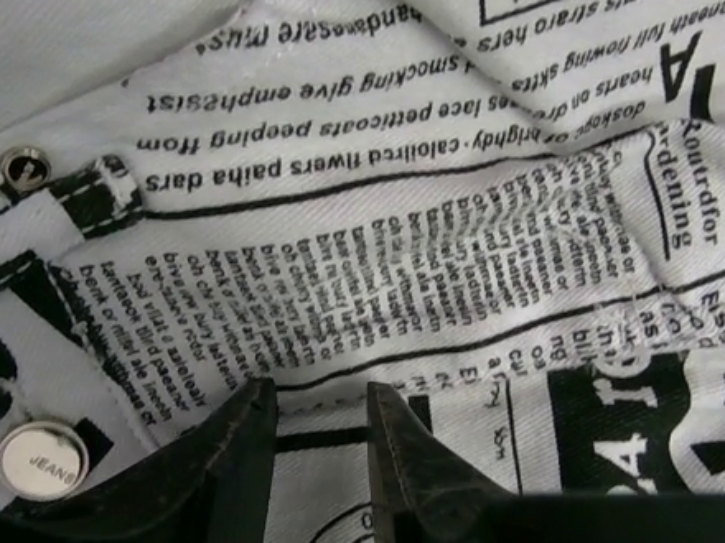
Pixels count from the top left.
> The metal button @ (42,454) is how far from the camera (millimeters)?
Around 134 mm.
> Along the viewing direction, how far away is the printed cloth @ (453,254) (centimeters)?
Around 14.8 cm.
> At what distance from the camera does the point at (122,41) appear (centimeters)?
Around 11.7 cm.
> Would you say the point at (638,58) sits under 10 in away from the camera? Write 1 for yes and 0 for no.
1
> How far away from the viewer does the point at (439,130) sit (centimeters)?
Around 13.9 cm.
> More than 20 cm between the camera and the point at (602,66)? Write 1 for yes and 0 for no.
0
